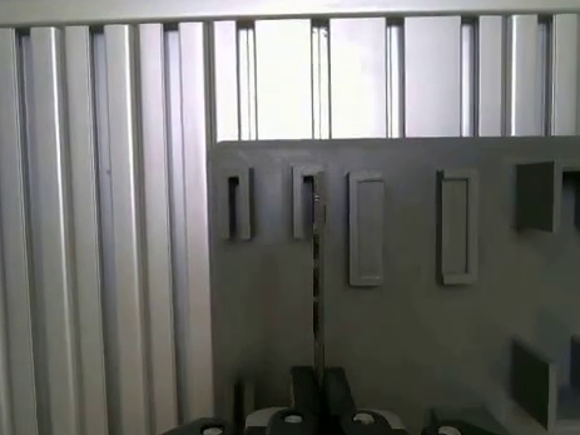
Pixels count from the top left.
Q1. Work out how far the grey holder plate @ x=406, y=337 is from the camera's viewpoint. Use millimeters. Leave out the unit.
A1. 261

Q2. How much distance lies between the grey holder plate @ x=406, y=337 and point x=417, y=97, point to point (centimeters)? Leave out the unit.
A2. 12.8

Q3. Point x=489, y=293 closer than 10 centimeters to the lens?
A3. no

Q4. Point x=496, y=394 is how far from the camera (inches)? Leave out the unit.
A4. 10.3

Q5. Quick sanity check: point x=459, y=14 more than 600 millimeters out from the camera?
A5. no

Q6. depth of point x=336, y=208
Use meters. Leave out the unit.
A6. 0.257

